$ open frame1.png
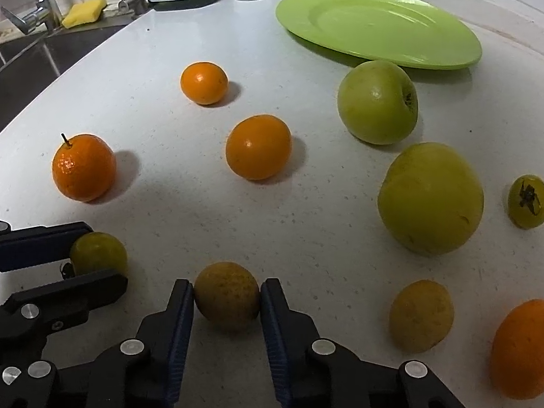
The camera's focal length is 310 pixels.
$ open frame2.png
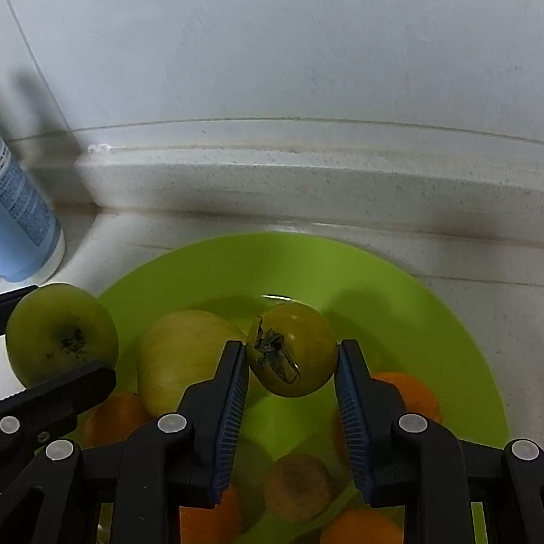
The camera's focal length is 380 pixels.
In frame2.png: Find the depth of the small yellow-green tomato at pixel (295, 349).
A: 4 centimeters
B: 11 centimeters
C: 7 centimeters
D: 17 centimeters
B
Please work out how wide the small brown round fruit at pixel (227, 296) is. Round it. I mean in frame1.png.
3 centimeters
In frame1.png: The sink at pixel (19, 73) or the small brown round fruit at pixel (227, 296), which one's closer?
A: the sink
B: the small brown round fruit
B
